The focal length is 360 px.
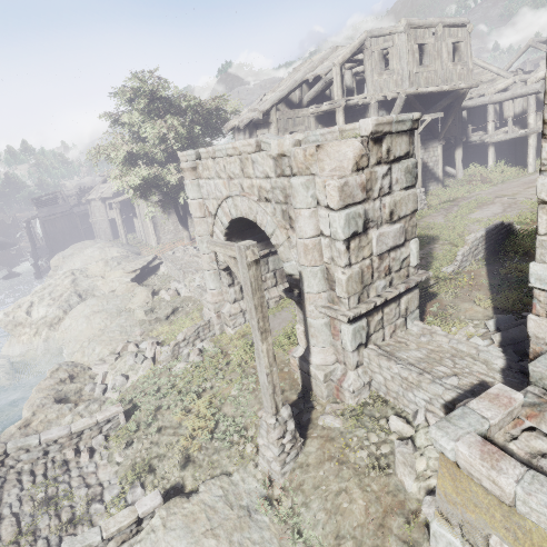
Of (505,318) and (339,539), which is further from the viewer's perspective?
(505,318)

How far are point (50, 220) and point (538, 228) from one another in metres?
65.9

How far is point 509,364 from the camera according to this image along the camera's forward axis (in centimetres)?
723

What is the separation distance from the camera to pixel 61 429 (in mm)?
9884

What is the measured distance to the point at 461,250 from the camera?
1177 centimetres

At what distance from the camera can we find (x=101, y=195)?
4499cm

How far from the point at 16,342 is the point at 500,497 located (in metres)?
23.7

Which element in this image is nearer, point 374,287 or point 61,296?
point 374,287

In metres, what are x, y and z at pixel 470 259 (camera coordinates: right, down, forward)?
(6.67, -0.50, 12.12)

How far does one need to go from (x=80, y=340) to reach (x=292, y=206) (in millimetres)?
14372

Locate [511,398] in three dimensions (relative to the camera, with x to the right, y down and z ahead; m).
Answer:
(2.48, 1.30, 3.79)

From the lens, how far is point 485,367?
24.1 ft

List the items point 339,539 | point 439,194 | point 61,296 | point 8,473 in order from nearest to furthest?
1. point 339,539
2. point 8,473
3. point 439,194
4. point 61,296

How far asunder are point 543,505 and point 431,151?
2188cm

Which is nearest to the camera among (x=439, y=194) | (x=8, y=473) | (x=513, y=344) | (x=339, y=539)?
(x=339, y=539)

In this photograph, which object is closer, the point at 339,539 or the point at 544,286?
the point at 544,286

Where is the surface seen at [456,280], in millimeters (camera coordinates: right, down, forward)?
(5979, 212, 11742)

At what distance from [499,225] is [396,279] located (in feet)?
21.9

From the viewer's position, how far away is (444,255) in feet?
41.9

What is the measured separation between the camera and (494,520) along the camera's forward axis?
3.29 m

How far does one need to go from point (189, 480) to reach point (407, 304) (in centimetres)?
664

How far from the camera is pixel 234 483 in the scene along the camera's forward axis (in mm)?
7899

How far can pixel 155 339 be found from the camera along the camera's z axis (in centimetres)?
1439
